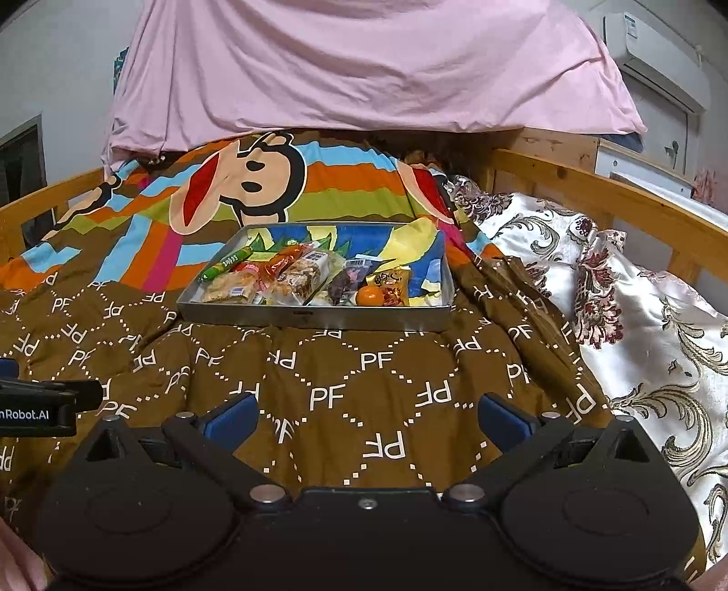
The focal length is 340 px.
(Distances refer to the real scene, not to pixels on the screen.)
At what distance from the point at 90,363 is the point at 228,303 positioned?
19.3cm

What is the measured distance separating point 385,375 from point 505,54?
0.829 metres

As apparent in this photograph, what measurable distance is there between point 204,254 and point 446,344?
427 mm

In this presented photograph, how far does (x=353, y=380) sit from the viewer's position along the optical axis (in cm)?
31.5

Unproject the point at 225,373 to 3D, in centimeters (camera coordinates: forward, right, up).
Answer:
(32.3, -14.5, -6.0)

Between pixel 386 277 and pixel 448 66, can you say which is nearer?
pixel 386 277

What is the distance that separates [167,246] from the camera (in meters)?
0.532

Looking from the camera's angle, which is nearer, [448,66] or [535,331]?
[535,331]

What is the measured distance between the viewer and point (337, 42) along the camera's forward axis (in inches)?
26.64

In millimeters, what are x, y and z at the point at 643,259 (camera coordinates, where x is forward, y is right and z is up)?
(360, 389, 77)

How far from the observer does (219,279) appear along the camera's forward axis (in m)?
0.465

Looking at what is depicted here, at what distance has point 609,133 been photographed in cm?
60.3

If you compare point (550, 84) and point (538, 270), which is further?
point (550, 84)

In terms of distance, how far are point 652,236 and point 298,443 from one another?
505 mm

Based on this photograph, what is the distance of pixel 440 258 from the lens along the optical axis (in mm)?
485

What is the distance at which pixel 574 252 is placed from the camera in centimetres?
43.4

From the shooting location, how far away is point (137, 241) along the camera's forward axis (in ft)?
1.647

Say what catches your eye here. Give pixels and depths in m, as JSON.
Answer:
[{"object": "tray", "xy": [314, 318], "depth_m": 0.393}]
